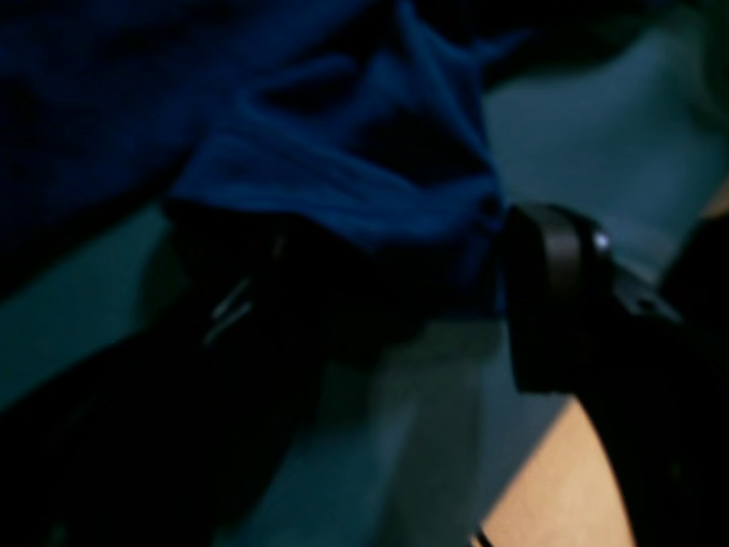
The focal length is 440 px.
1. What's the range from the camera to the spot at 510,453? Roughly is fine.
12 cm
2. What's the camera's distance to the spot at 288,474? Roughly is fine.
10 cm
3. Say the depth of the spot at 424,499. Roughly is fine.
11 cm
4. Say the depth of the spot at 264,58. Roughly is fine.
11 cm
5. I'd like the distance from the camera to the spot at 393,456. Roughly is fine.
11 cm
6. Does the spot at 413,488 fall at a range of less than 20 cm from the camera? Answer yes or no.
yes
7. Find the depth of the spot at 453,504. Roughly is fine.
11 cm
